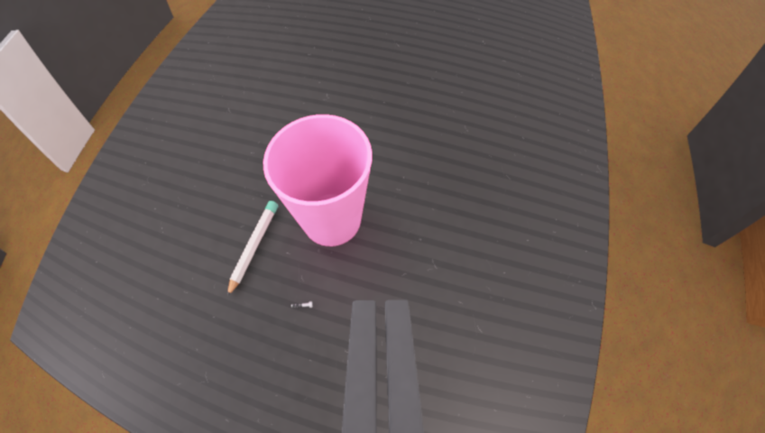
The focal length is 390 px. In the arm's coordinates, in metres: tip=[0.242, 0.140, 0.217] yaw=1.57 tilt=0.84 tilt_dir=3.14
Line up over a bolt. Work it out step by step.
Bolt: at (303, 305)
Spot straight below the gripper: (379, 347)
Gap right in the picture ≈ -0.069 m
Gap up in the picture ≈ 0.039 m
Picture right, in the arm's axes = (cos(yaw), sin(yaw)) = (cos(1.57), sin(1.57)) = (0.001, 1.000)
Picture up, in the arm's axes = (-sin(yaw), cos(yaw)) = (-1.000, 0.001)
Move = gap right · picture right + gap up · picture up = -0.069 · (0.001, 1.000) + 0.039 · (-1.000, 0.001) = (-0.039, -0.069) m
Goal = tip + move = (0.242, 0.140) + (-0.039, -0.069) = (0.203, 0.071) m
Distance to move = √((-0.039)² + (-0.069)²) = 0.079 m
Lined up before moving (within 0.02 m)? 0.079 ≥ 0.02, so no
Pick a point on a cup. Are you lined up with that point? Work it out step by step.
Cup: at (321, 174)
Spot straight below the gripper: (379, 347)
Gap right in the picture ≈ -0.054 m
Gap up in the picture ≈ 0.157 m
Picture right, in the arm's axes = (cos(yaw), sin(yaw)) = (cos(1.57), sin(1.57)) = (0.001, 1.000)
Picture up, in the arm's axes = (-sin(yaw), cos(yaw)) = (-1.000, 0.001)
Move = gap right · picture right + gap up · picture up = -0.054 · (0.001, 1.000) + 0.157 · (-1.000, 0.001) = (-0.157, -0.054) m
Goal = tip + move = (0.242, 0.140) + (-0.157, -0.054) = (0.085, 0.086) m
Distance to move = √((-0.157)² + (-0.054)²) = 0.166 m
Lined up (within 0.02 m)? 0.166 ≥ 0.02, so no
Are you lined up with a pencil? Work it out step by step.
Pencil: at (252, 245)
Spot straight below the gripper: (379, 347)
Gap right in the picture ≈ -0.123 m
Gap up in the picture ≈ 0.095 m
Picture right, in the arm's axes = (cos(yaw), sin(yaw)) = (cos(1.57), sin(1.57)) = (0.001, 1.000)
Picture up, in the arm's axes = (-sin(yaw), cos(yaw)) = (-1.000, 0.001)
Move = gap right · picture right + gap up · picture up = -0.123 · (0.001, 1.000) + 0.095 · (-1.000, 0.001) = (-0.095, -0.123) m
Goal = tip + move = (0.242, 0.140) + (-0.095, -0.123) = (0.147, 0.017) m
Distance to move = √((-0.095)² + (-0.123)²) = 0.155 m
Lined up (within 0.02 m)? 0.155 ≥ 0.02, so no
